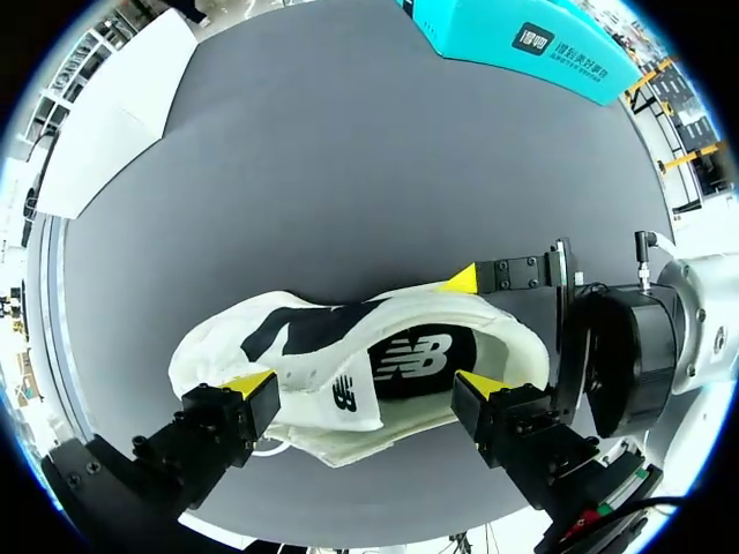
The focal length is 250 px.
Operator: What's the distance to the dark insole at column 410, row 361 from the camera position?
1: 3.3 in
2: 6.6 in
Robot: 2
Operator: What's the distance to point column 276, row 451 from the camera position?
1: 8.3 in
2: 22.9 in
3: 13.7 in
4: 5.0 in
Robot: 1
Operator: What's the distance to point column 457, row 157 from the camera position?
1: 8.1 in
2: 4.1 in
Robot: 1
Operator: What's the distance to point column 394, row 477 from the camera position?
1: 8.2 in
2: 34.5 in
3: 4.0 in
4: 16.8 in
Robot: 1
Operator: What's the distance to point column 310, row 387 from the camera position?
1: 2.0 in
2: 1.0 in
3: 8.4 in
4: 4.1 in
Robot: 4
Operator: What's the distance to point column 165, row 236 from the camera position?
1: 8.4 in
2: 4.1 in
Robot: 1
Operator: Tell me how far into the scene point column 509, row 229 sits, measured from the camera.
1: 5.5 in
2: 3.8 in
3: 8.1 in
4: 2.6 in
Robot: 3
